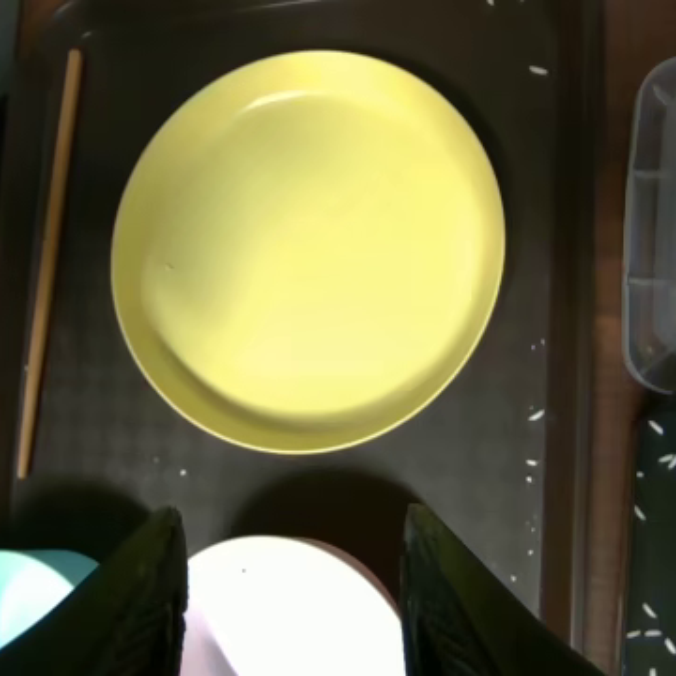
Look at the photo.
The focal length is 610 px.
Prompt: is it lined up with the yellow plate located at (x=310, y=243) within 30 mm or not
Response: yes

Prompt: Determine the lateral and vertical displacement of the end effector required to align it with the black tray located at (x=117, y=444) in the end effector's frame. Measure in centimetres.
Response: 8.9 cm to the left, 11.1 cm down

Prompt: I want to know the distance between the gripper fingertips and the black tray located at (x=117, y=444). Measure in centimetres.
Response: around 23.9 cm

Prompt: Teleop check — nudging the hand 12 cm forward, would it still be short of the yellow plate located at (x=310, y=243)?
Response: yes

